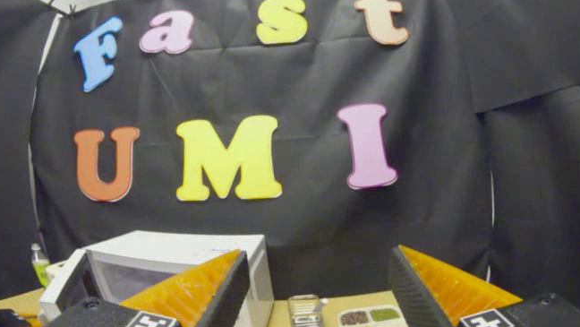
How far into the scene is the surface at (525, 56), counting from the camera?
585 millimeters
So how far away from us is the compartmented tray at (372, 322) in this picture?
593 millimeters
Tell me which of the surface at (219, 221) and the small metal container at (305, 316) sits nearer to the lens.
the small metal container at (305, 316)
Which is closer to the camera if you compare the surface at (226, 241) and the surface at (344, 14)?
the surface at (226, 241)
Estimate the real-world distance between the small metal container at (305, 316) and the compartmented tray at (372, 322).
168 millimeters
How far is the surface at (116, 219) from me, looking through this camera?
887 millimeters
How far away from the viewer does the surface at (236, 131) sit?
943 millimeters
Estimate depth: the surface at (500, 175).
779 millimeters
